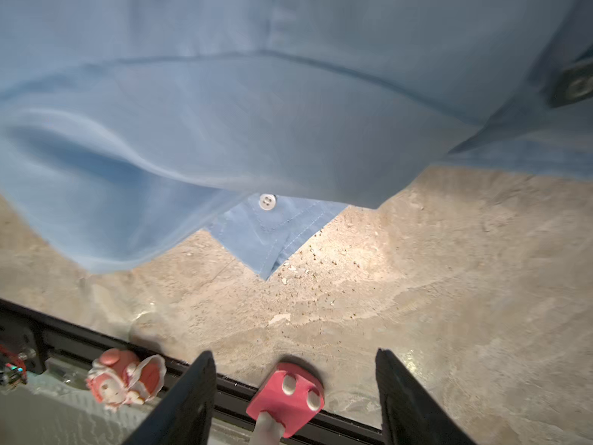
1. Distance from camera: which is greater, pixel 190,350 or pixel 374,295?
Pixel 190,350.
2. From the camera's point of view, is pixel 319,288 or pixel 53,372 farther away?
Pixel 53,372.
3. is the camera less than 0.2 m away from pixel 88,432
Reply YES or NO.
NO.
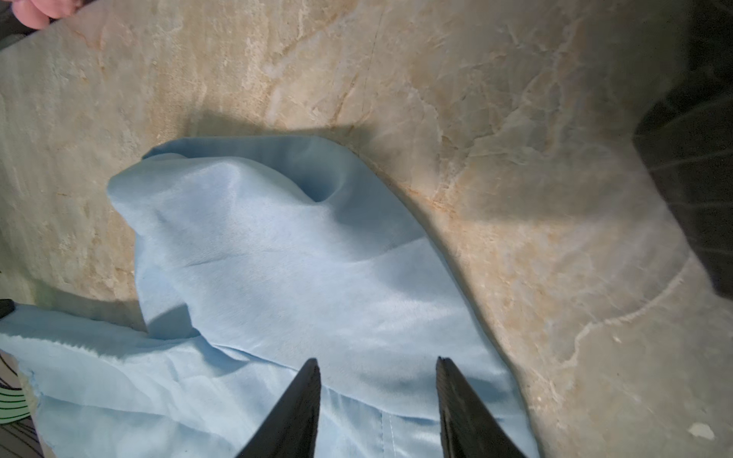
4. Distance from camera: which is greater, pixel 210,221 or pixel 134,138?
Pixel 134,138.
5. From the camera's point of view, is pixel 153,377 or pixel 651,67 farther away?
Pixel 153,377.
6. is the camera less than 0.08 m away from pixel 550,264
Reply YES or NO.
NO.
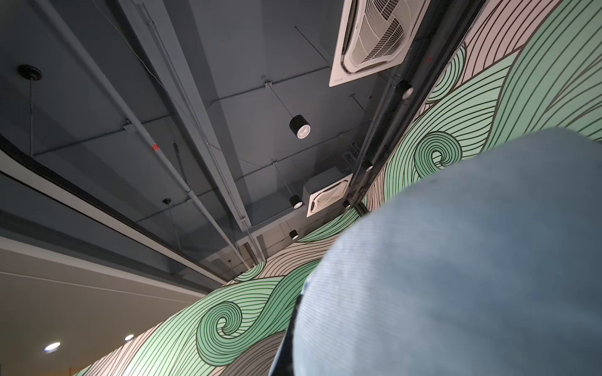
7. Distance from camera: which is greater, pixel 191,30 or pixel 201,130?
Pixel 201,130.
8. From the camera's point of view, is pixel 543,71 or pixel 460,79 farther away?
Pixel 460,79.
9. is the camera less than 1 m away from pixel 179,329
Reply YES or NO.
YES.
